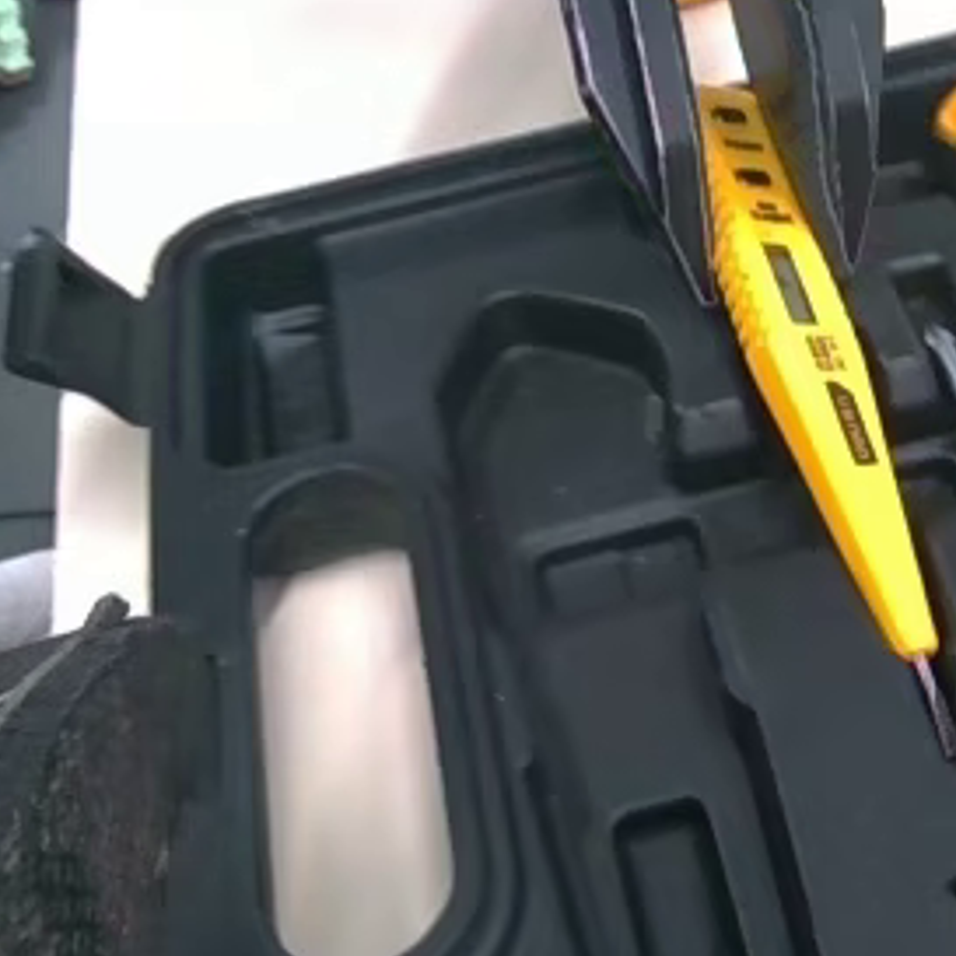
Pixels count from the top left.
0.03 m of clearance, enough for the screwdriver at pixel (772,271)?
yes
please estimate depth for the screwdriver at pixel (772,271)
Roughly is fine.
23 cm
